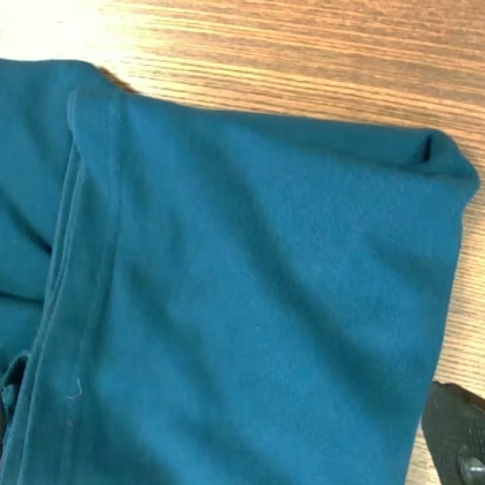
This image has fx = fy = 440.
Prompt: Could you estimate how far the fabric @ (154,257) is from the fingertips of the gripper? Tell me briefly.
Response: The separation between the fingertips and the fabric @ (154,257) measures 13cm.

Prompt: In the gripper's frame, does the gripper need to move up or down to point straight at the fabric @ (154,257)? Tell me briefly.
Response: Move down.

